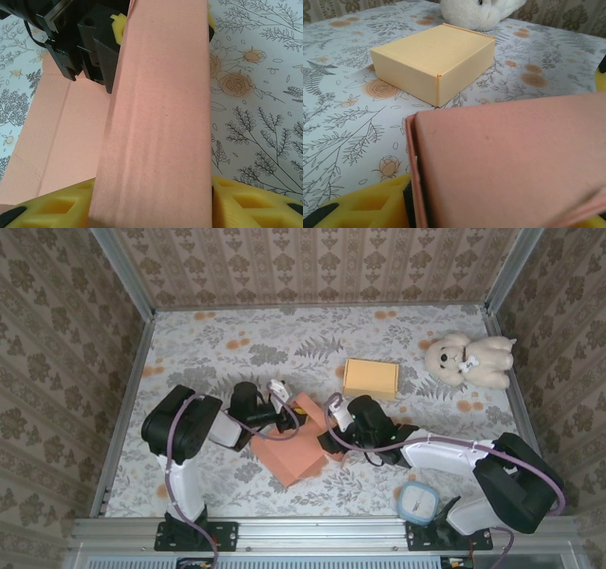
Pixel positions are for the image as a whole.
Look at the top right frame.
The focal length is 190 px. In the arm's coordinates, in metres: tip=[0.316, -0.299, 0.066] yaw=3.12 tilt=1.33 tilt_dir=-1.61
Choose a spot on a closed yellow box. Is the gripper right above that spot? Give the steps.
Closed yellow box: pixel (433, 59)
Where the gripper would land: (453, 221)
Gap right in the image ≈ -0.028 m
Gap up in the image ≈ 0.155 m
Image right, in the arm's axes = (cos(yaw), sin(yaw)) = (cos(3.12), sin(3.12)) = (-1.000, 0.022)
Image up, in the arm's axes = (-sin(yaw), cos(yaw)) = (-0.022, -1.000)
Move = gap right × image right + gap up × image up = -0.028 × (-1.000, 0.022) + 0.155 × (-0.022, -1.000) = (0.025, -0.156) m
Target = tip + move = (0.316, -0.299) + (0.025, -0.156) = (0.341, -0.455) m
Distance to move = √(0.025² + (-0.156)²) = 0.158 m
Lined up (within 0.02 m)? 0.158 ≥ 0.02, so no
